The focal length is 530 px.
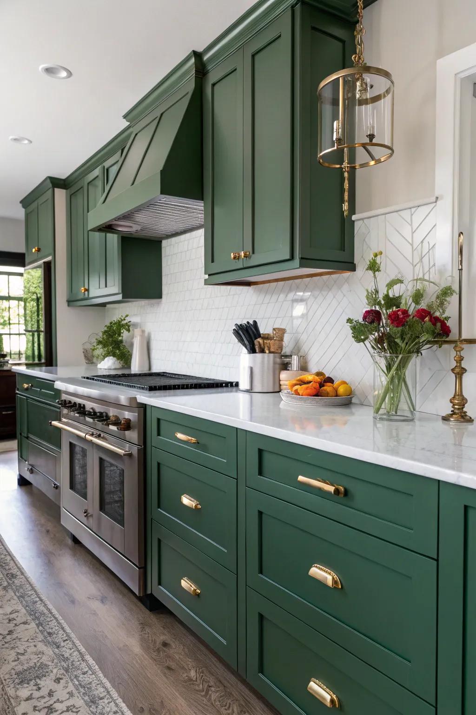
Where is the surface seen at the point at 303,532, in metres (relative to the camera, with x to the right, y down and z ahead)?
(0.18, 0.49, 1.49)

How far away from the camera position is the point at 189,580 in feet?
6.81

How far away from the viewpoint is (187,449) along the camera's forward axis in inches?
81.2

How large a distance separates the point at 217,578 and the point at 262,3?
7.49ft

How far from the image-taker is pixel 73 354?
16.2 ft

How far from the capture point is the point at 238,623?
1779 mm

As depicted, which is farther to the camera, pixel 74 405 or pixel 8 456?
pixel 8 456

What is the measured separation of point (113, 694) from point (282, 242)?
69.3 inches

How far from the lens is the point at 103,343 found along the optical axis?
13.9 ft

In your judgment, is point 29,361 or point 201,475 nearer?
point 201,475

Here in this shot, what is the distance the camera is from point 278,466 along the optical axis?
62.3 inches

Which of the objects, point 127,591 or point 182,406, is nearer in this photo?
point 182,406

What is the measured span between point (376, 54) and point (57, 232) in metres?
3.43

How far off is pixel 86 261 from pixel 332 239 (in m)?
2.80

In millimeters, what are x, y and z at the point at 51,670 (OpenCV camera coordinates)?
(-689, 1155, 1950)

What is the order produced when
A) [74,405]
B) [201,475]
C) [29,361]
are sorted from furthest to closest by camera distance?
1. [29,361]
2. [74,405]
3. [201,475]

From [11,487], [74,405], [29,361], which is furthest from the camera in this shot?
[29,361]

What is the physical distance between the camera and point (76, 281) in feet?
15.2

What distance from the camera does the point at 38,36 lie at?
252 centimetres

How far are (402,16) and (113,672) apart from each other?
2.67m

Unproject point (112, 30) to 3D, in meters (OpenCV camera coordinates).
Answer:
(-0.58, -1.52, 2.46)

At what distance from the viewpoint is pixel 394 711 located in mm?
1227

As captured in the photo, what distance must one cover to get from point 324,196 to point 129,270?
1.99 meters
